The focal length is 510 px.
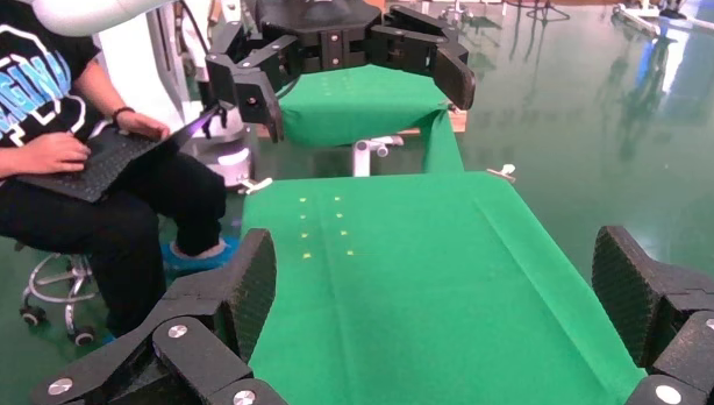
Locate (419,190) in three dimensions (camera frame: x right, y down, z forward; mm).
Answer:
(128, -24, 1026)

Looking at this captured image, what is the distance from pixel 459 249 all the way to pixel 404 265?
106 mm

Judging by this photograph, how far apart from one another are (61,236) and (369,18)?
924 millimetres

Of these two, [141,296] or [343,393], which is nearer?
[343,393]

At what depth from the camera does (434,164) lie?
1.408m

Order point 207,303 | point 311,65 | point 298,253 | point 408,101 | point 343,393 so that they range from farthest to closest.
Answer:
point 408,101, point 298,253, point 343,393, point 311,65, point 207,303

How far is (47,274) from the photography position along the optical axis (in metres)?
1.498

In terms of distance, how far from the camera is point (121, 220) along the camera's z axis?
3.474 ft

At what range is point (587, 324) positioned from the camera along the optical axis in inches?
27.79

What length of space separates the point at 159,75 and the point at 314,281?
50.14 inches

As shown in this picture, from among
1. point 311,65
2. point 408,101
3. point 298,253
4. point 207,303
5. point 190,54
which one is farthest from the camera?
point 190,54

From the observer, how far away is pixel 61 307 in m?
1.459

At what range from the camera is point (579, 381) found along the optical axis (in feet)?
2.051

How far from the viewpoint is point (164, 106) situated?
1.797 metres

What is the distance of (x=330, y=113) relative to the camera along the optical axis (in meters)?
1.401

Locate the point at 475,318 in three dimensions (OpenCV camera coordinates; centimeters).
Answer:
(17.4, 17.0, 72.8)

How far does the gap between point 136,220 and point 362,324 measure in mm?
594

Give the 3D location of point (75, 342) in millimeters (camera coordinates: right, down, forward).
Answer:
(-718, 360, 1354)

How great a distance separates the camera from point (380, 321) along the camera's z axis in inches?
28.78

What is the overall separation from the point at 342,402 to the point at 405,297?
201 millimetres

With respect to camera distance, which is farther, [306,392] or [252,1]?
[306,392]

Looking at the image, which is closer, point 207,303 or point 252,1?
point 207,303

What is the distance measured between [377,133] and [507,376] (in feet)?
3.011
